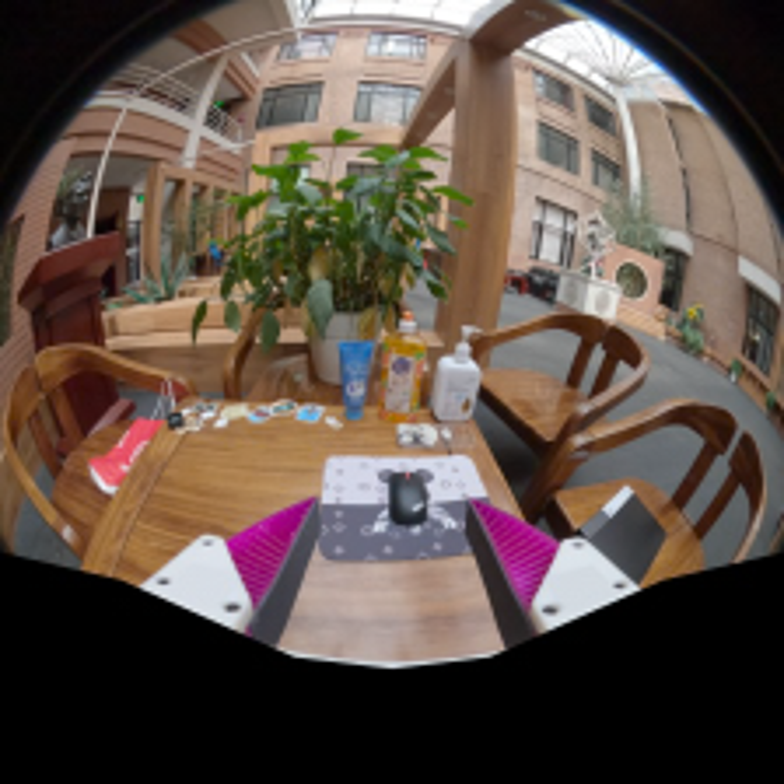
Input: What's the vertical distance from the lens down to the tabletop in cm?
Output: 35.5
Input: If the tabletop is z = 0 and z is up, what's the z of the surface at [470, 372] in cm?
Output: 11.6
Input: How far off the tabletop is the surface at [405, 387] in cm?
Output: 7.7
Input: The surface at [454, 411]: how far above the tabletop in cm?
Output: 2.4
